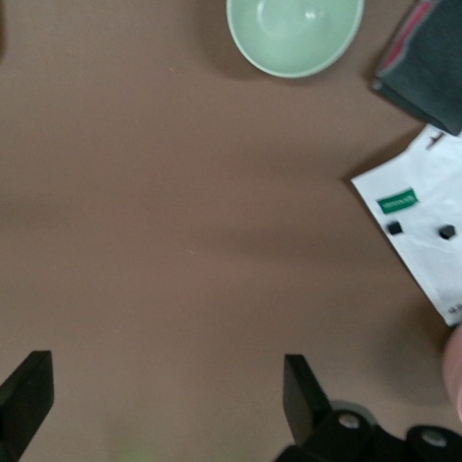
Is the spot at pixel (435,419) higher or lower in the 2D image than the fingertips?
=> Lower.
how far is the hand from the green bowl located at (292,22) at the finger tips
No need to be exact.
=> 36 centimeters.
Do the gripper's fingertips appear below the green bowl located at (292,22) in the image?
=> Yes.
